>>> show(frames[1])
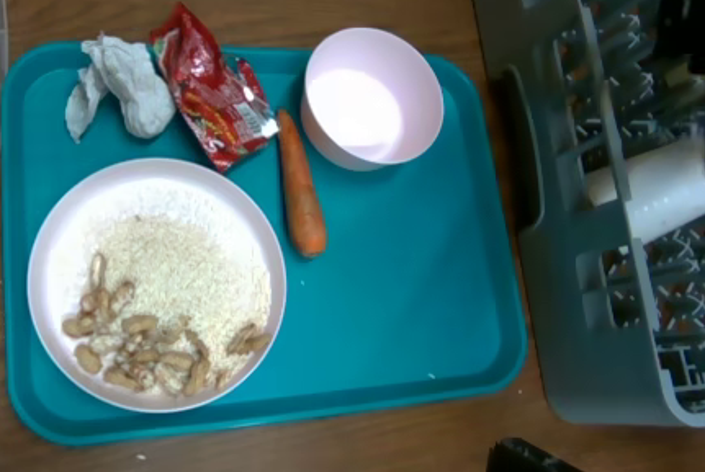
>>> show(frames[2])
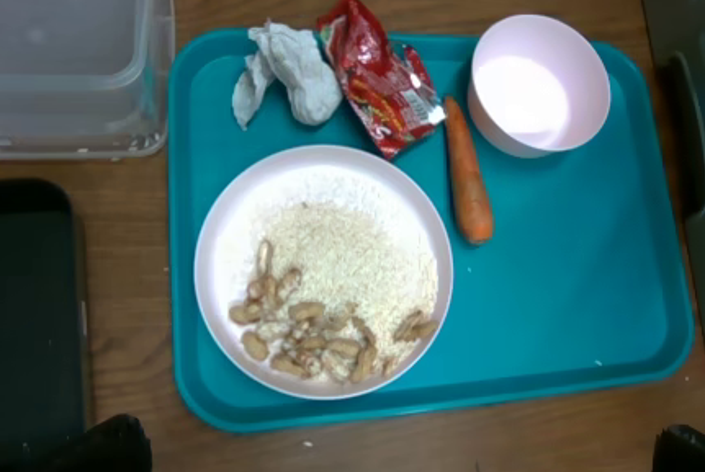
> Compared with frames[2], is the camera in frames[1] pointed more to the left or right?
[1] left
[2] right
2
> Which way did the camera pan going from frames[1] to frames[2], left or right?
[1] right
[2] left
2
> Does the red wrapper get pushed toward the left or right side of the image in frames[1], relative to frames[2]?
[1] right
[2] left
2
